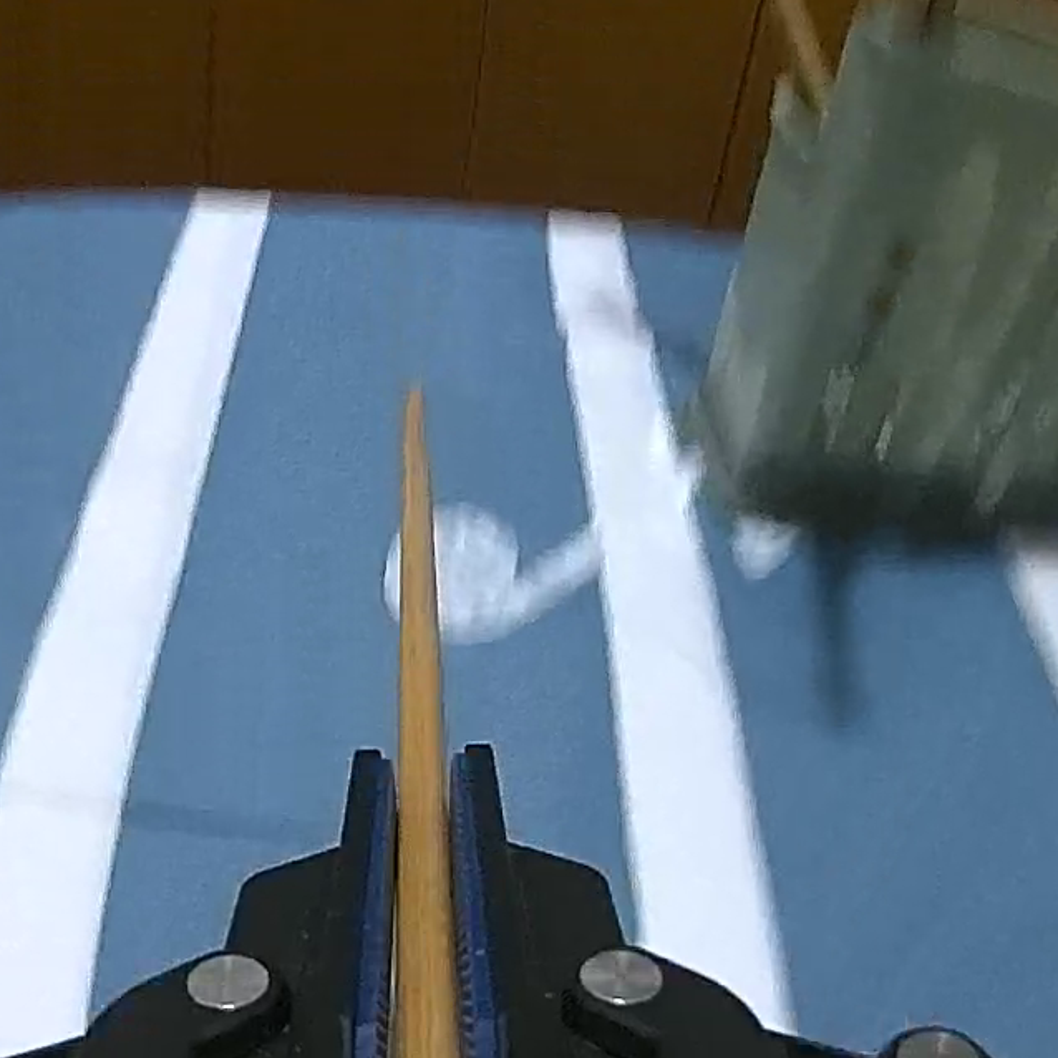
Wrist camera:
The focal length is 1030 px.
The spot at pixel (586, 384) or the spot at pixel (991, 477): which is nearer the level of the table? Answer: The spot at pixel (586, 384).
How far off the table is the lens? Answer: 185 mm.
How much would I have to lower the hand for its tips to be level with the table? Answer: 69 mm.
